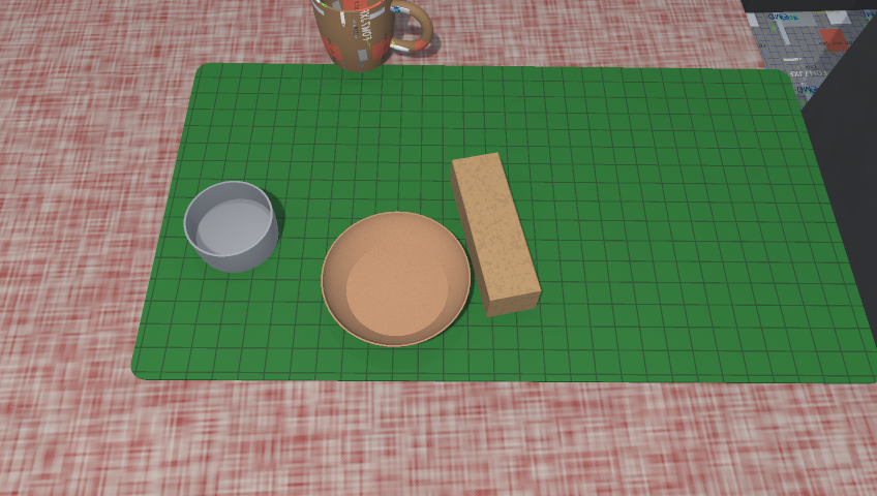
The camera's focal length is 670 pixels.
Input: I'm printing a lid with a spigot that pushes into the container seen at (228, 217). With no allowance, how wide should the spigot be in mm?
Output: Around 64 mm.
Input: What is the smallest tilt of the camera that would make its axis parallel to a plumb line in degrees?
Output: Around 28 degrees.
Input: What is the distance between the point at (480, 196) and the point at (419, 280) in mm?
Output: Around 80 mm.
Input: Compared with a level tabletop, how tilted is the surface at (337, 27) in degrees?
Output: Around 89 degrees.
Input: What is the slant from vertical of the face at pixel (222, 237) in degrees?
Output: Around 90 degrees.
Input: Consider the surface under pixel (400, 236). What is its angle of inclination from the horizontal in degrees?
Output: Around 47 degrees.
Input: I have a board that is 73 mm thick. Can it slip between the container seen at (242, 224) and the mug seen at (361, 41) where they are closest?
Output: Yes.
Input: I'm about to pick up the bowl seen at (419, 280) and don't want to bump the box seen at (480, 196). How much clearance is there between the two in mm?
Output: Around 7 mm.
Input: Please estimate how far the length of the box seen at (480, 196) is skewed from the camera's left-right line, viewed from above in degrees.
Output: Around 78 degrees.
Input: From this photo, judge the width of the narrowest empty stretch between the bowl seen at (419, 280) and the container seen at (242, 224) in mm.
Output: Around 49 mm.
